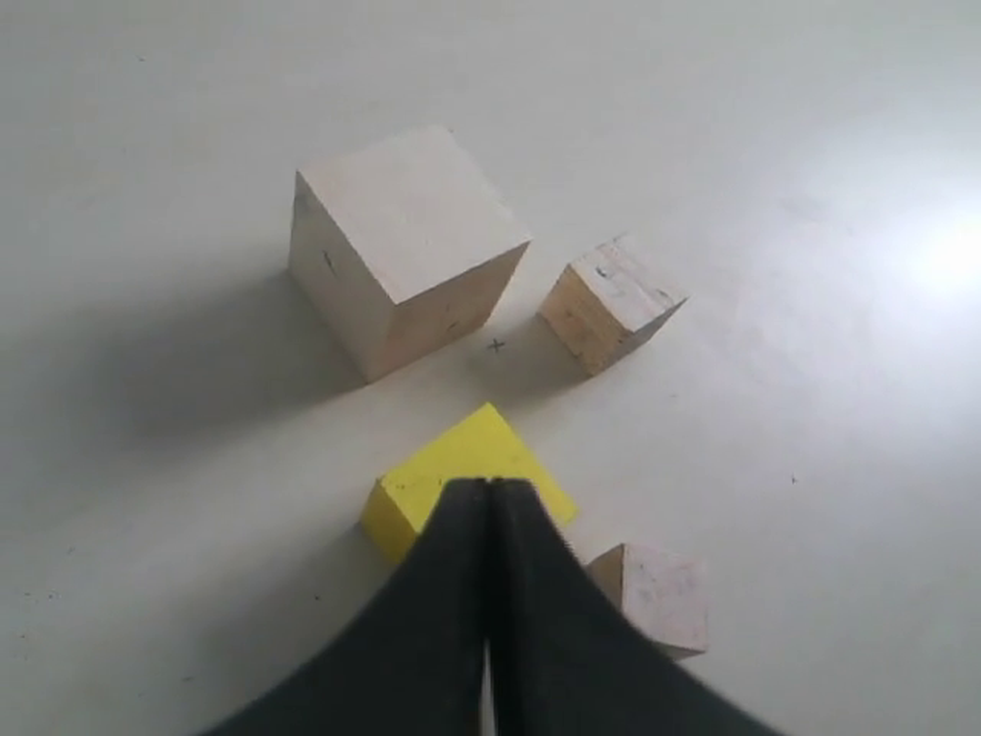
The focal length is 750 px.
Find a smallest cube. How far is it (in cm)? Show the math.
Location: (604, 307)
Edges: (563, 342), (645, 270)
Span in pixels = √((645 − 563)² + (342 − 270)²) = 109 px
Physical span ≈ 6.0 cm
Distance = focal length × physical span / span in pixels = 750 × 6.0 / 109 = 41.3 cm
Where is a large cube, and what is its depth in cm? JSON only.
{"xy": [406, 246], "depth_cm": 33.0}
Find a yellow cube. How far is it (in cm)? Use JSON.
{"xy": [479, 448], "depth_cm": 31.1}
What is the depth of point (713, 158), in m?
0.54
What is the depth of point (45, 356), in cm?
34.4
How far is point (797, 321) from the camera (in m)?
0.48
